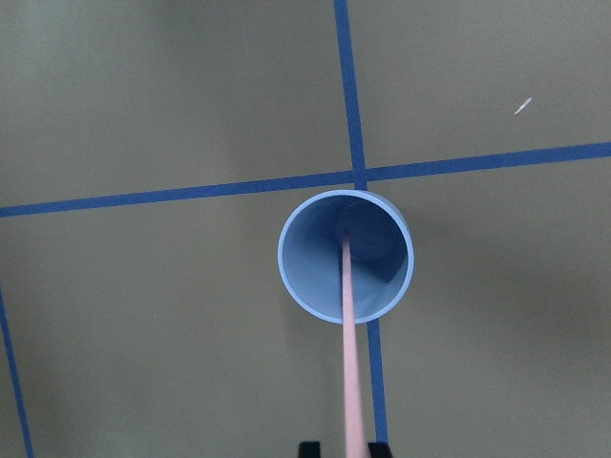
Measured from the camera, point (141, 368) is 436 mm away.
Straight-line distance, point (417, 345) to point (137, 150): 297 mm.
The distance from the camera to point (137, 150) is 400 mm.
